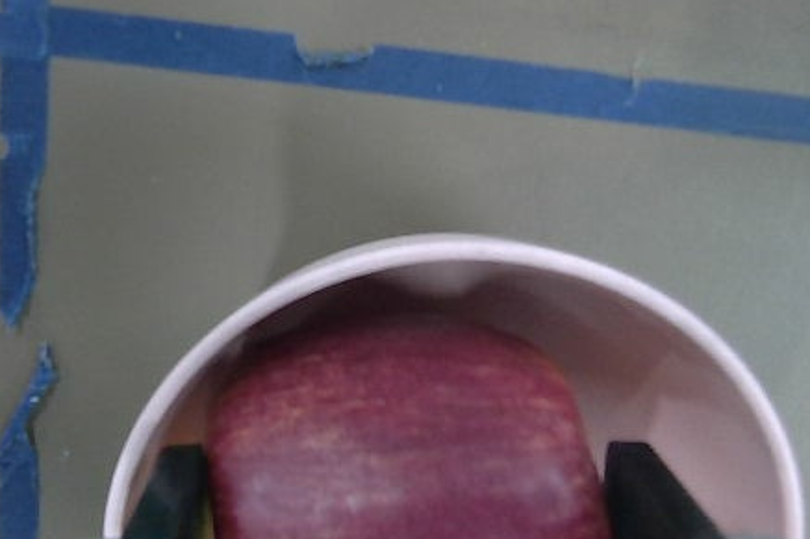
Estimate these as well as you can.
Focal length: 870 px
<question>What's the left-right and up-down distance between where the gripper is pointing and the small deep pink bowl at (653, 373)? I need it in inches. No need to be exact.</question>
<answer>right by 2, up by 0</answer>
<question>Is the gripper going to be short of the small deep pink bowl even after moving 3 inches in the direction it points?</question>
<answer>Nope.</answer>
